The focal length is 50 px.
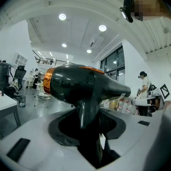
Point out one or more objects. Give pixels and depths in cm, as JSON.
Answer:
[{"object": "hair dryer", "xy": [81, 85], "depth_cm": 7.4}]

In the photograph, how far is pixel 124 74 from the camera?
282.3 centimetres

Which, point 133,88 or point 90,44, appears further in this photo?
point 90,44

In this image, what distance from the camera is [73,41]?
4.523 m

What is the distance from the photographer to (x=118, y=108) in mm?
1893

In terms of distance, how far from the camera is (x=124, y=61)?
9.598 feet

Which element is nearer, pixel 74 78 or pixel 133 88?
pixel 74 78

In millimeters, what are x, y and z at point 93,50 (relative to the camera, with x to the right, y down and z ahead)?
(982, -4251, 5268)

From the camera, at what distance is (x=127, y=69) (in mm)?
2227

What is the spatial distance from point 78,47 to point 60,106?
6945mm

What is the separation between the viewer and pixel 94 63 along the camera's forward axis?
6914 millimetres

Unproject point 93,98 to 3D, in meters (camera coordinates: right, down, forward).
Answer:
(0.013, 0.020, 0.079)

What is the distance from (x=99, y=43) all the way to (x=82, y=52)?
290.2 centimetres

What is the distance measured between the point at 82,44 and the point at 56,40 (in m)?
3.117

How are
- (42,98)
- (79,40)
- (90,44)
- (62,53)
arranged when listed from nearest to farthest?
(42,98) → (90,44) → (79,40) → (62,53)

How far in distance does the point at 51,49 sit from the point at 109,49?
7.514 metres

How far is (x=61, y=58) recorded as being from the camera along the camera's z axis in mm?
7459

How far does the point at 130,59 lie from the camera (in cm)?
204.9
